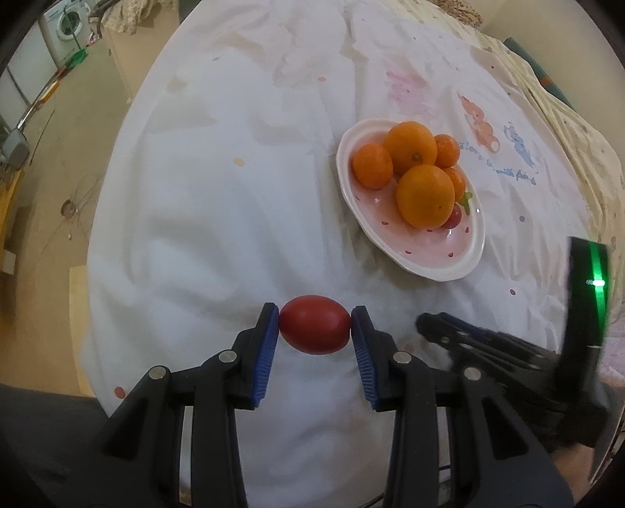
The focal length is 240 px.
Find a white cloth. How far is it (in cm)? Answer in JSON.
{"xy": [222, 214], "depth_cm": 16.5}
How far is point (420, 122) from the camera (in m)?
0.288
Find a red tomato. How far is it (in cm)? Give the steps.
Location: (315, 323)
Edge pixels: (315, 295), (315, 354)
Apparent span = 354 − 295 = 59 px
Real span ≈ 3.0 cm
Depth = focal length × real span / apparent span = 240 × 3.0 / 59 = 12.2 cm
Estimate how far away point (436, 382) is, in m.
0.068
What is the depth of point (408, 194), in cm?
20.2
